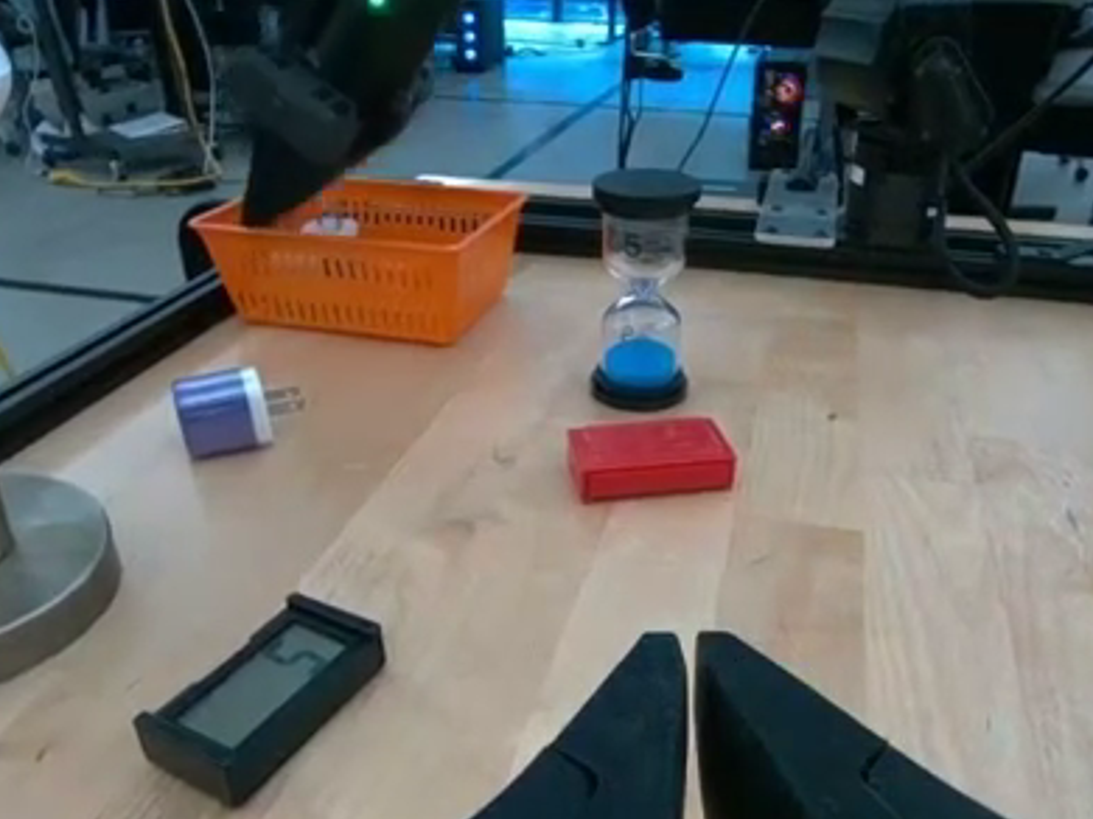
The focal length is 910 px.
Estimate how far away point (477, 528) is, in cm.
33.8
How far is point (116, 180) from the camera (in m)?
3.656
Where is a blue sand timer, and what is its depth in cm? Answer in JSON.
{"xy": [643, 197], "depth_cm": 37.0}
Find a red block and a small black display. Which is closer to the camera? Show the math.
Red block: pixel (657, 455), depth ≈ 35.6 cm
Small black display: pixel (220, 736), depth ≈ 23.5 cm
Comparison: 23.5 < 35.6
Answer: small black display
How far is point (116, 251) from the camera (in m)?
2.992
